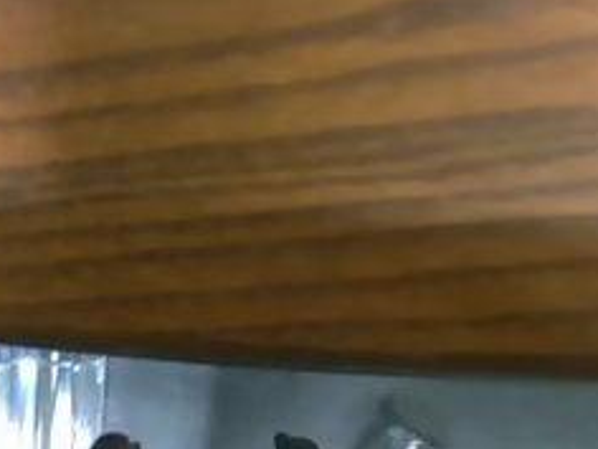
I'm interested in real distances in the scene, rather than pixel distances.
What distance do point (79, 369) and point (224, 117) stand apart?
63 mm

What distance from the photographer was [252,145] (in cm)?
18.1

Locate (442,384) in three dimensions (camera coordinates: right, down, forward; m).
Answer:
(0.030, 0.035, 0.183)

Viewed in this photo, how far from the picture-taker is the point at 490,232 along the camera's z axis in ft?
0.60

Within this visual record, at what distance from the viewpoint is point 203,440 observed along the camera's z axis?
0.597ft

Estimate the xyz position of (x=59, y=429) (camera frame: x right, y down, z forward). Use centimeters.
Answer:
(-5.3, 4.5, 17.8)

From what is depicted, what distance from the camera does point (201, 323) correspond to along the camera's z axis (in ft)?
0.60

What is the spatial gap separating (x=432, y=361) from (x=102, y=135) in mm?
88

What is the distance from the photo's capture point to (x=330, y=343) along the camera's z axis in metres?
0.18

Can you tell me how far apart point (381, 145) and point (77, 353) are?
3.17 inches

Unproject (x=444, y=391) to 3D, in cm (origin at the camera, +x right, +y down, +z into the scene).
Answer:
(3.1, 3.6, 18.3)

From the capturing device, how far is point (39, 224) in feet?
0.60

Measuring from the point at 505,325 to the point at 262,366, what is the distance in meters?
0.05

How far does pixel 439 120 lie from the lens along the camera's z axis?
18.1 centimetres

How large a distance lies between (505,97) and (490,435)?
0.237 feet

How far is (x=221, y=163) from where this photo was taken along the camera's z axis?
0.18 m

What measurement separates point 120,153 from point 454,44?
0.249ft

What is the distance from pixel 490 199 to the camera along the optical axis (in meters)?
0.18
